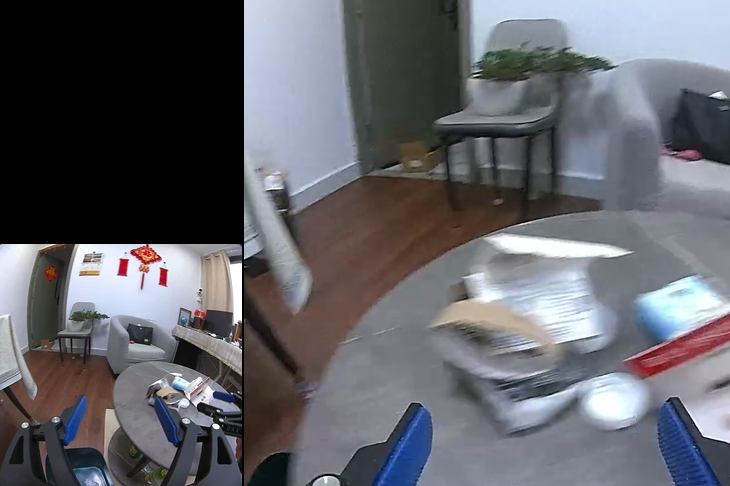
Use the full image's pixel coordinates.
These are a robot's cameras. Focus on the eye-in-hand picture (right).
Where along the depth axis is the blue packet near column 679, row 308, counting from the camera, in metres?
0.221 metres
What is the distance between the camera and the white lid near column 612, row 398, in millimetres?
182 millimetres
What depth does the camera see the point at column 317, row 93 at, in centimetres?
199.8 centimetres
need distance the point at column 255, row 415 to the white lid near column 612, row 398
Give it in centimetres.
97.9 centimetres
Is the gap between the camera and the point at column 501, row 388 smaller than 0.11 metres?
no
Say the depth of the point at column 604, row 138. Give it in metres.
1.619 metres
